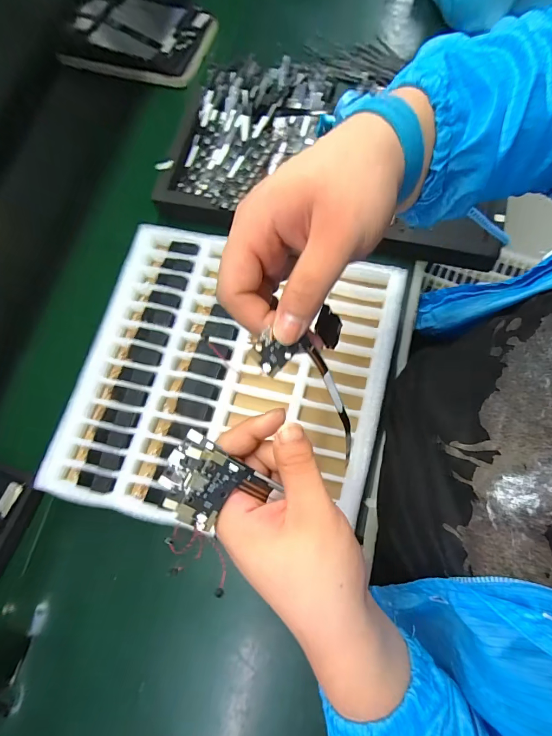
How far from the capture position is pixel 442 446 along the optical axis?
0.915 feet

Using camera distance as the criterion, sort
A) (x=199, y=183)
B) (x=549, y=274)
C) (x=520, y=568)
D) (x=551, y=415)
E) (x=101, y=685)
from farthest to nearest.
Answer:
(x=199, y=183), (x=101, y=685), (x=549, y=274), (x=551, y=415), (x=520, y=568)

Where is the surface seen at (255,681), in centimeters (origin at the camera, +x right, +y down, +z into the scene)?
(-2.1, 33.7, 33.2)

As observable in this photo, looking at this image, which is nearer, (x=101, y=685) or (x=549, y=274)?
(x=549, y=274)

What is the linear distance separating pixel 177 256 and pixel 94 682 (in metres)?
0.493

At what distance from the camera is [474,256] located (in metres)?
0.480

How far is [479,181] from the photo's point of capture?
9.54 inches

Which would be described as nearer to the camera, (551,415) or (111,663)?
(551,415)

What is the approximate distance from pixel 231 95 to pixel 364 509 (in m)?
0.633

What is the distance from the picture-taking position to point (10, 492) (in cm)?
43.2

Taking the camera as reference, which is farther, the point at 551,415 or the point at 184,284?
the point at 184,284

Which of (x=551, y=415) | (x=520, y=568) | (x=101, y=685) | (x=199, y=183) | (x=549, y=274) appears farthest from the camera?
(x=199, y=183)

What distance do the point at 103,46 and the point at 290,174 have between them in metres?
0.759

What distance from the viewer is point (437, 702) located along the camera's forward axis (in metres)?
0.179

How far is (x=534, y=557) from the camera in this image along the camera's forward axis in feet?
0.569

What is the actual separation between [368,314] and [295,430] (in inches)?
10.62

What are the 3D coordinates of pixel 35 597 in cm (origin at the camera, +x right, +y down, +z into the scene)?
(-27.5, 27.1, 39.9)

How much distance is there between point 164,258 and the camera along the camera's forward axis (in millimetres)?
489

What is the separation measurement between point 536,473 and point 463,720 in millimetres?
172

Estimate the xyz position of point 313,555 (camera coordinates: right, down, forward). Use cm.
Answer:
(2.0, 10.0, 17.1)

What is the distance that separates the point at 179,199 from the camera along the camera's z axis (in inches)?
21.82

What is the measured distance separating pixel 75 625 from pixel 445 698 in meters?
0.393

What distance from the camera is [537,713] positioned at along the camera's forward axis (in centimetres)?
14.6
